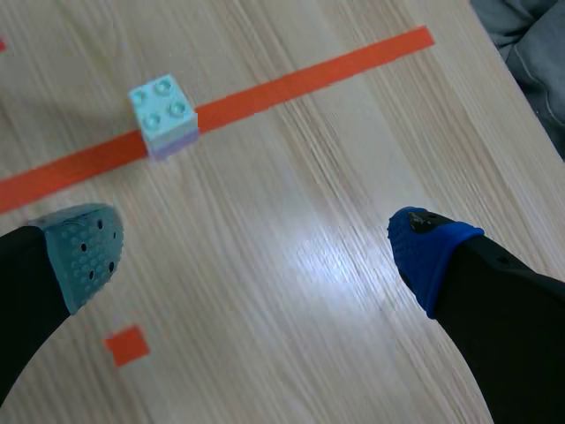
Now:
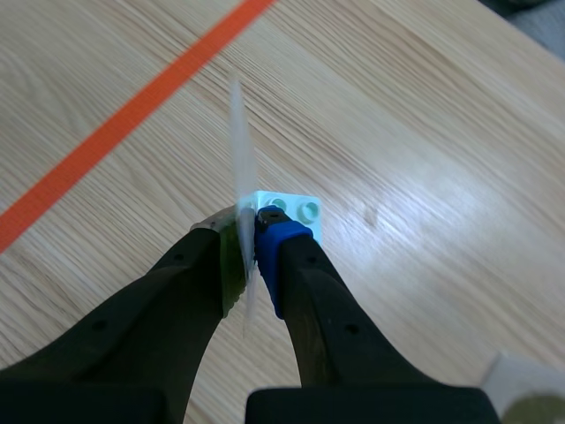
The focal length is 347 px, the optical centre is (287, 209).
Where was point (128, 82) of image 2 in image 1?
[214, 85]
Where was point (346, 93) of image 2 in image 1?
[408, 181]
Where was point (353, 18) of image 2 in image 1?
[440, 113]
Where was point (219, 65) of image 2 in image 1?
[304, 105]
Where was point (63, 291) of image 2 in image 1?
hidden
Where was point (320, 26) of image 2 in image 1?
[408, 108]
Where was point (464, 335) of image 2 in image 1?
out of view
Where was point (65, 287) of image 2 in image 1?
hidden
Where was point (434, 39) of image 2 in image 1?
[504, 163]
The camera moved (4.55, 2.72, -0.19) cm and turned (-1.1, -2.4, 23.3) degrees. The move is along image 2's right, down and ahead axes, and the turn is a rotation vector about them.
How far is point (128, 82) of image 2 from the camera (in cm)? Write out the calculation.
Match in image 1: (214, 85)
Lens distortion: small
Corrected for the turn = (214, 85) rotated by (1.1, 2.4, -23.3) degrees = (184, 115)
Parallax in x = 184 - 128 = 56 px
Pixels from centre = 184 - 287 = -103 px
Depth = (focal length · move right - pixels from centre · move ahead) / parallax = (347 · 4.55 - (-103) · (-0.19)) / 56 = (1578.85 - 19.57) / 56 = 1559.28 / 56 = 27.8 cm
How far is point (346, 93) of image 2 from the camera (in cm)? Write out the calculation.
Match in image 1: (408, 181)
Lens distortion: small
Corrected for the turn = (408, 181) rotated by (1.1, 2.4, -23.3) degrees = (402, 125)
Parallax in x = 402 - 346 = 56 px
Pixels from centre = 402 - 287 = 115 px
Depth = (focal length · move right - pixels from centre · move ahead) / parallax = (347 · 4.55 - 115 · (-0.19)) / 56 = (1578.85 - (-21.85)) / 56 = 1600.7 / 56 = 28.6 cm
